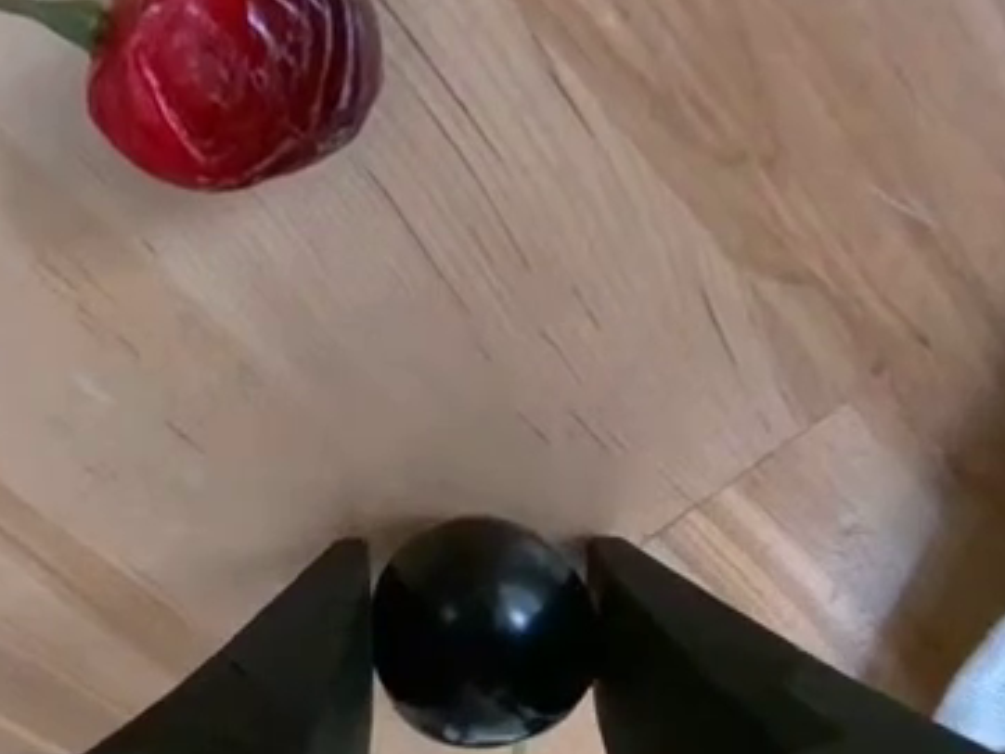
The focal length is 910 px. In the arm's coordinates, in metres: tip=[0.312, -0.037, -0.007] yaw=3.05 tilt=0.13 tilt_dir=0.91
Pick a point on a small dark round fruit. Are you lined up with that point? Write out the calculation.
Small dark round fruit: pixel (483, 599)
Spot straight below the gripper: (493, 577)
Error right in the picture ≈ -0.002 m
Error up in the picture ≈ 0.007 m, ignoring height (the point only appears below the landing spot because of the viewpoint)
Picture right, in the arm's axes = (cos(yaw), sin(yaw)) = (cos(3.05), sin(3.05)) = (-0.996, 0.091)
Picture up, in the arm's axes = (-sin(yaw), cos(yaw)) = (-0.091, -0.996)
Move = error right × picture right + error up × picture up = -0.002 × (-0.996, 0.091) + 0.007 × (-0.091, -0.996) = (0.001, -0.007) m
New position = tip + move = (0.312, -0.037) + (0.001, -0.007) = (0.313, -0.044) m
Length of the move = √(0.001² + (-0.007)²) = 0.007 m
Lined up (within 0.02 m)? 0.007 < 0.02, so yes
